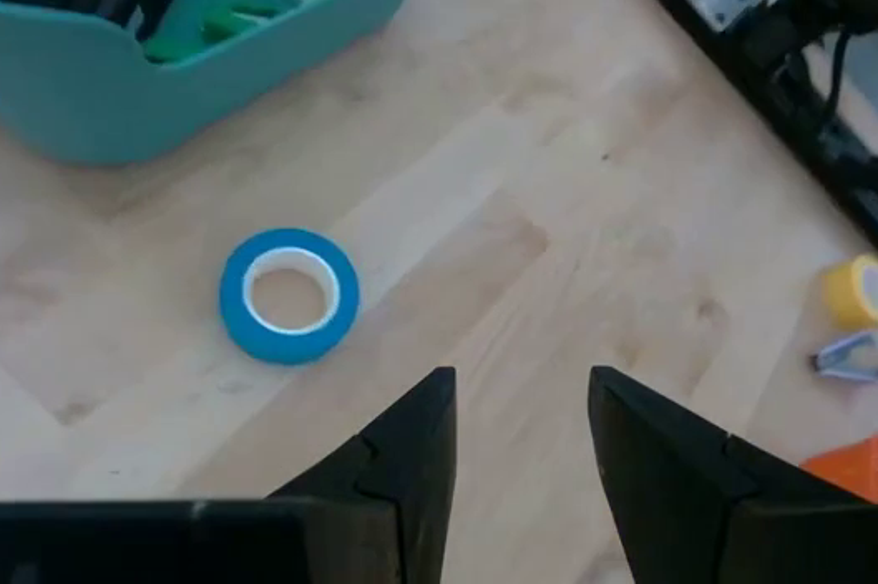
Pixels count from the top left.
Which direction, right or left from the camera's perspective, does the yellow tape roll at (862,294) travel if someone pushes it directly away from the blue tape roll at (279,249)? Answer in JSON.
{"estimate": "right"}
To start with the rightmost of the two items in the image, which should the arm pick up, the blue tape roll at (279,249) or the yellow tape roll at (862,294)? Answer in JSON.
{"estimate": "the yellow tape roll"}
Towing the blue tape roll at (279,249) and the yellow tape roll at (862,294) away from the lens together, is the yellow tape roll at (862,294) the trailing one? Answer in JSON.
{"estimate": "no"}
